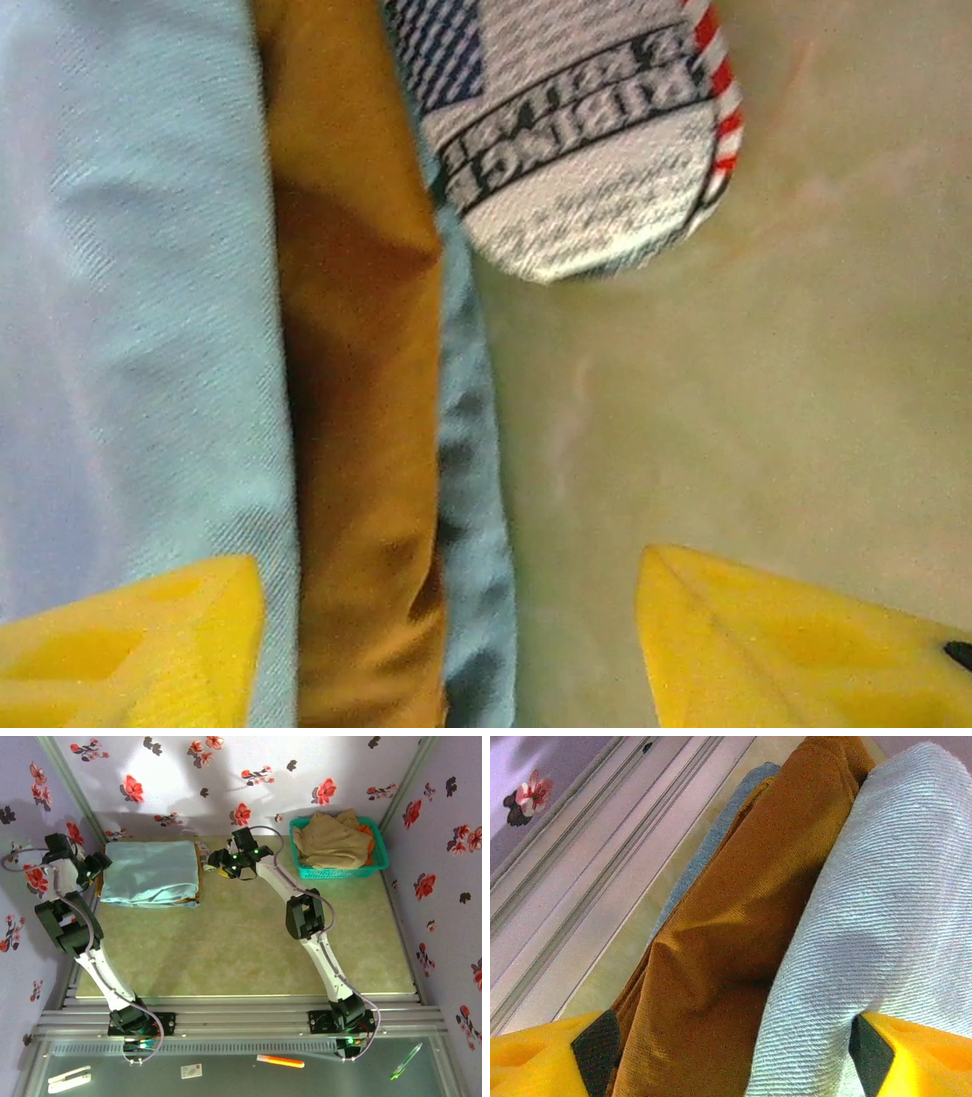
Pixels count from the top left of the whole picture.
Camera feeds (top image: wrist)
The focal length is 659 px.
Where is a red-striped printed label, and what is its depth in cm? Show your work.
Pixel: (568, 105)
Edges: (420, 115), (720, 28)
Size in pixels = √((720 - 420)² + (115 - 28)²) = 312 px
Actual size ≈ 6.1 cm
Distance = focal length × actual size / size in pixels = 659 × 6.1 / 312 = 12.9 cm
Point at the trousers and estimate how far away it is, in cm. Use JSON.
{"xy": [96, 257], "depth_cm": 12.8}
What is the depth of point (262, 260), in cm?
13.8
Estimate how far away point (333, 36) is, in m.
0.143
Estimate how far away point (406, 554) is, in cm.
15.0
